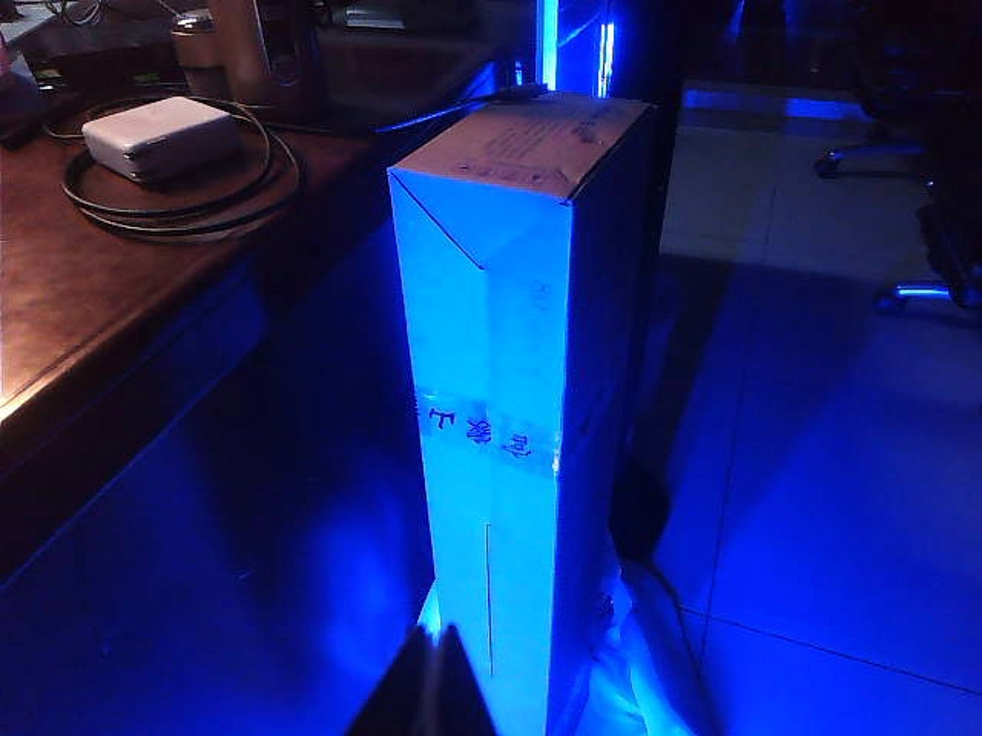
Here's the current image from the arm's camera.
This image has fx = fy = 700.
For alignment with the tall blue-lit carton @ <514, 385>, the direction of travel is right.
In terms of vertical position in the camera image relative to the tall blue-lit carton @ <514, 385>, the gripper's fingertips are further down.
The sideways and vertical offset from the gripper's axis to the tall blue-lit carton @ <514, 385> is 12 mm right and 164 mm down.
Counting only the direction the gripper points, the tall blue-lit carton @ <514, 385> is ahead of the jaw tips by 314 mm.
